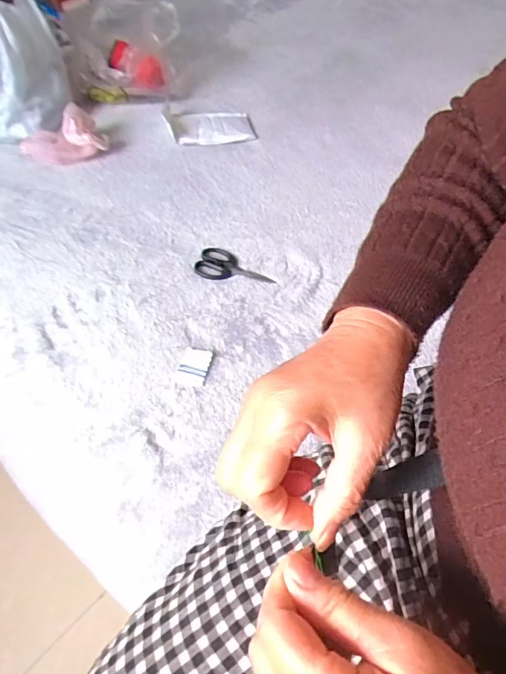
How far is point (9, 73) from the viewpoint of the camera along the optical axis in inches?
31.52

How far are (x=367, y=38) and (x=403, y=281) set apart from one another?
1172 mm

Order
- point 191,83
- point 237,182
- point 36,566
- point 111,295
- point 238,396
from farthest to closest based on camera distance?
point 191,83 → point 36,566 → point 237,182 → point 111,295 → point 238,396

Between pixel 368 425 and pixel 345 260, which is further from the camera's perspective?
pixel 345 260

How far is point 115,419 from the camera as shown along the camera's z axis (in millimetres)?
497

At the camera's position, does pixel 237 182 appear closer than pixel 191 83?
Yes

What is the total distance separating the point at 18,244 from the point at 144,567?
0.495 m

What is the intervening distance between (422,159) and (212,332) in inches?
13.62

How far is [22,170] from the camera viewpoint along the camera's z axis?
791 mm

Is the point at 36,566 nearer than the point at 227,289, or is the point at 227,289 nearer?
the point at 227,289

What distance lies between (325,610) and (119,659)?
0.653 ft

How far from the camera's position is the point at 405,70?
1.085m

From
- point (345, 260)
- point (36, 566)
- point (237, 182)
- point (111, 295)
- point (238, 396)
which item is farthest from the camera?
point (36, 566)

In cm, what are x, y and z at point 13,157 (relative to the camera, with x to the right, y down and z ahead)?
(-43.5, -32.7, 82.8)

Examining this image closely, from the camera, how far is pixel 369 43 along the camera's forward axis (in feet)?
3.749

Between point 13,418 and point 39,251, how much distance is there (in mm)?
270

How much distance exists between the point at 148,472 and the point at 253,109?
0.792 metres

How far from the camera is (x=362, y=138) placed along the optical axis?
87.2 centimetres

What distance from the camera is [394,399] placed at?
23.3cm

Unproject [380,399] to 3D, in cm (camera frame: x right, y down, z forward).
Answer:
(6.4, 3.2, 23.0)

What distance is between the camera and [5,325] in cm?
57.3

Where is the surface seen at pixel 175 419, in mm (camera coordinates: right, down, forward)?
(-85, 90, 501)

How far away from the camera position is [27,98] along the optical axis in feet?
2.734
